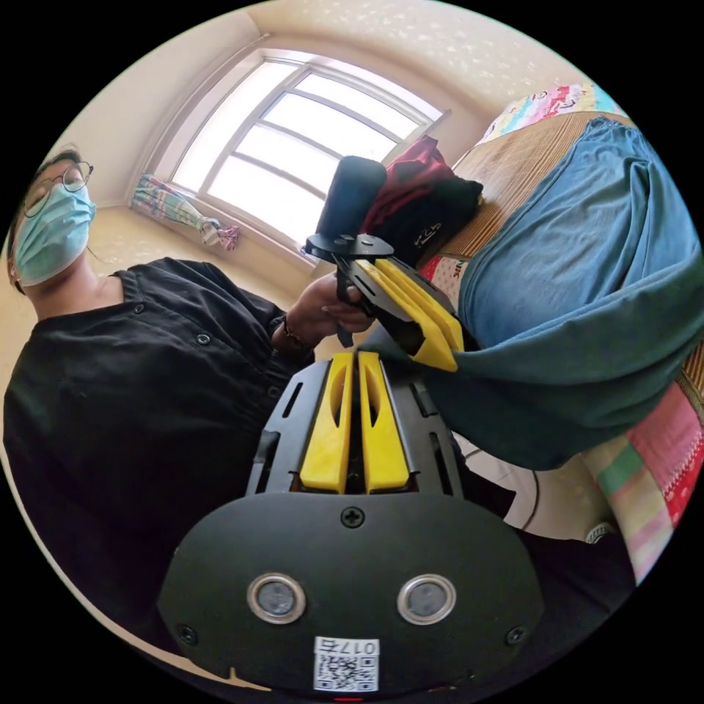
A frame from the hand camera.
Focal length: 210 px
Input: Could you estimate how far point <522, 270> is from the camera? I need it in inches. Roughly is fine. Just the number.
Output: 8
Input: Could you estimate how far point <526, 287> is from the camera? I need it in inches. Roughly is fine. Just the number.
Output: 8
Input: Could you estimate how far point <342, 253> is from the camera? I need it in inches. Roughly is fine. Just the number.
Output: 6
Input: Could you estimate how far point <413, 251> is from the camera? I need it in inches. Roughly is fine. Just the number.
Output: 20
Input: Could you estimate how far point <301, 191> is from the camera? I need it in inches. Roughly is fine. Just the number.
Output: 53
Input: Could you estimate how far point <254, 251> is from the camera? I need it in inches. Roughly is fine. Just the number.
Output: 56
